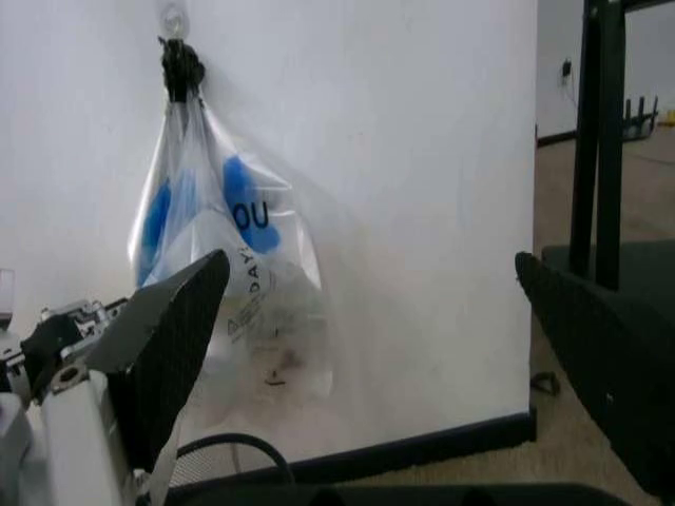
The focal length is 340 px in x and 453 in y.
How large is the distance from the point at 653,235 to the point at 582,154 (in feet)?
2.179

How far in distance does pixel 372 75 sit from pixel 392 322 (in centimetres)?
29.9

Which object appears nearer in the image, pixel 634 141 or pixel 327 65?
pixel 327 65

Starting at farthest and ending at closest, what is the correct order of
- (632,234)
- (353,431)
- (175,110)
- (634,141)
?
(634,141) > (632,234) > (353,431) > (175,110)

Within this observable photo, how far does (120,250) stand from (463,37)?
57.3 cm

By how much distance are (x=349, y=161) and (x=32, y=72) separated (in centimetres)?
45.8

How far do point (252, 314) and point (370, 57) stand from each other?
0.334 m

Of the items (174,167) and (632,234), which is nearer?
(174,167)

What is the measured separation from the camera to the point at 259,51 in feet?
1.573

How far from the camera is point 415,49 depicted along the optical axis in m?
0.483

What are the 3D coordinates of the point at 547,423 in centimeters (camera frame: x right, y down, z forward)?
(43.4, 25.2, 68.4)

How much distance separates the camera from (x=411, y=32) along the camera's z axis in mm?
477

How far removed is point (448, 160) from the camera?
0.523 meters

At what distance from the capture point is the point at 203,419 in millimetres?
580

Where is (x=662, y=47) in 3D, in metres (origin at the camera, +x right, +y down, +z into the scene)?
(2.176, -1.031, 2.234)

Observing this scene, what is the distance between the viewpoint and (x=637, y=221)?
134.4cm

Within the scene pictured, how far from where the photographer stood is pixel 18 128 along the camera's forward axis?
1.625 ft

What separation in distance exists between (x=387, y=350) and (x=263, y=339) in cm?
21.6

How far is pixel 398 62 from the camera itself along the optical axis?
0.487 m

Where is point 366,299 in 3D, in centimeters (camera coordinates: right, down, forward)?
(5.6, 5.5, 57.6)

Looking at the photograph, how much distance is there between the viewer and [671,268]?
0.880m

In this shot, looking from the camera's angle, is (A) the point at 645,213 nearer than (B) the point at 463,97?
No

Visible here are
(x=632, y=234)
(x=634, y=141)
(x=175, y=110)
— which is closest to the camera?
(x=175, y=110)
